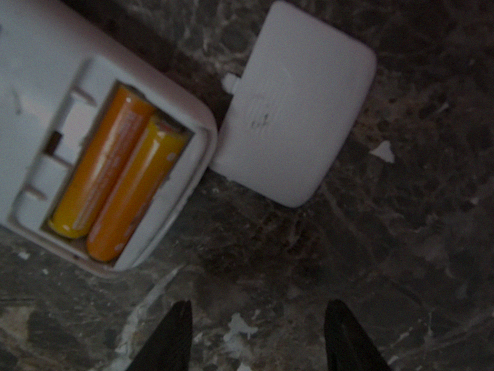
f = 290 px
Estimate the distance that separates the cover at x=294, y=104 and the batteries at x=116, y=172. 5.1 cm
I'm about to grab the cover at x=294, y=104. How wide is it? 3.8 cm
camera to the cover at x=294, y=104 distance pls 8.1 cm
